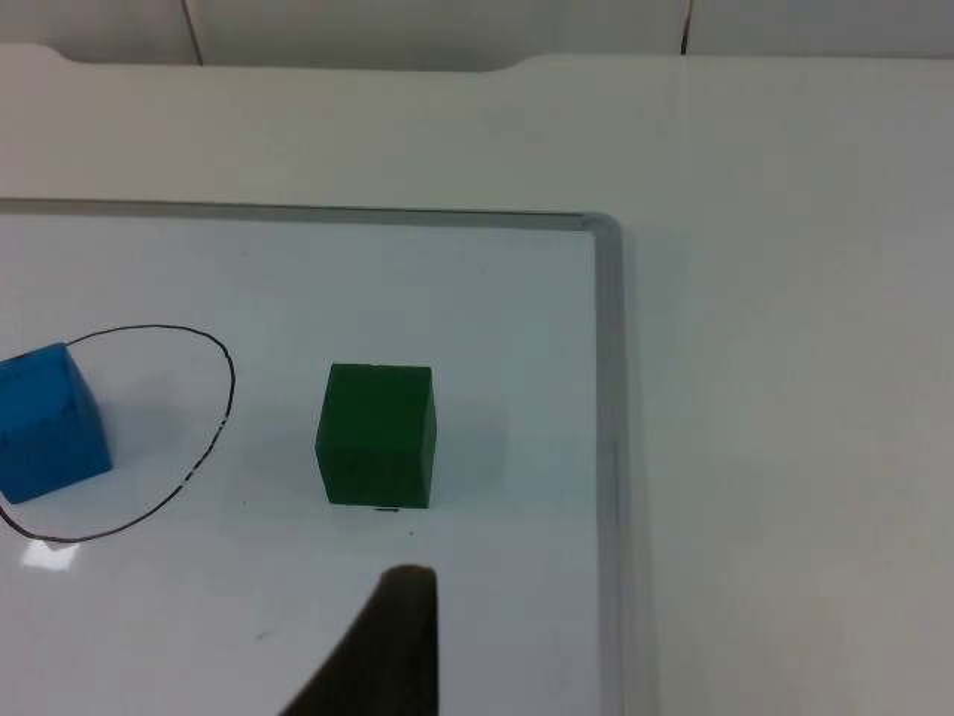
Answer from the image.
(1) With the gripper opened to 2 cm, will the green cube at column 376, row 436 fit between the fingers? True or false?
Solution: false
